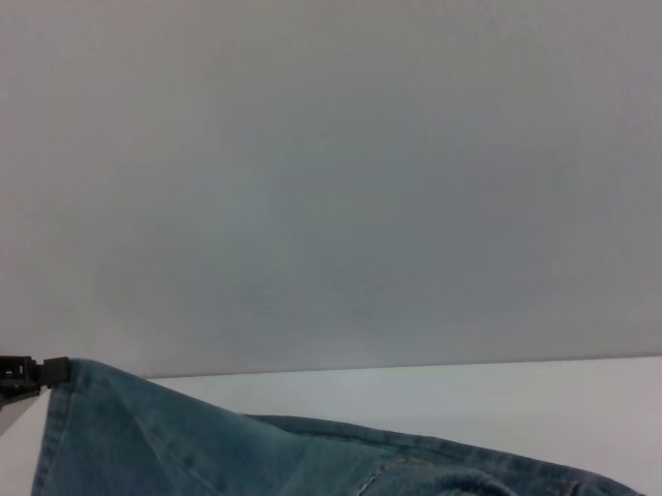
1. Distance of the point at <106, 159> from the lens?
approx. 47.3 centimetres
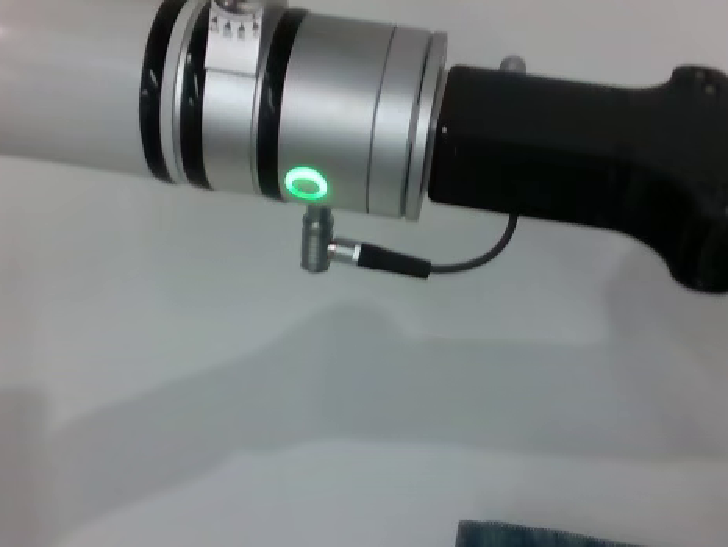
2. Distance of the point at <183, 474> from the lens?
approx. 43.0 centimetres
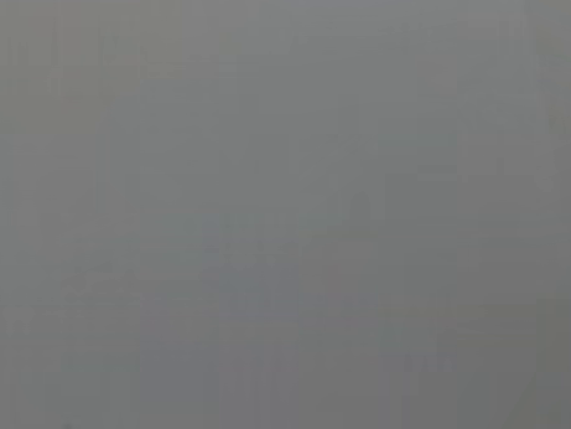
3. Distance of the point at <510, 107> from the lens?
approx. 41.7 centimetres
